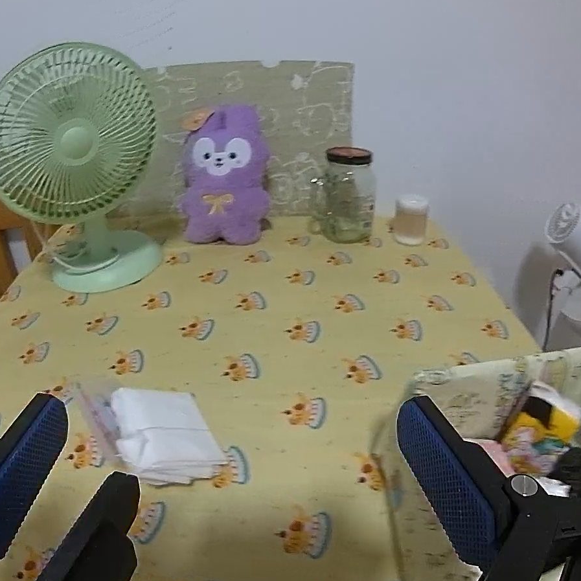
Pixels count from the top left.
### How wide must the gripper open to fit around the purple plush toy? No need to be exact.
About 0.12 m.

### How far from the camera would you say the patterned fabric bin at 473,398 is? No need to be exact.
About 0.23 m.

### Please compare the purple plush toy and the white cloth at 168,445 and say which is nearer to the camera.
The white cloth.

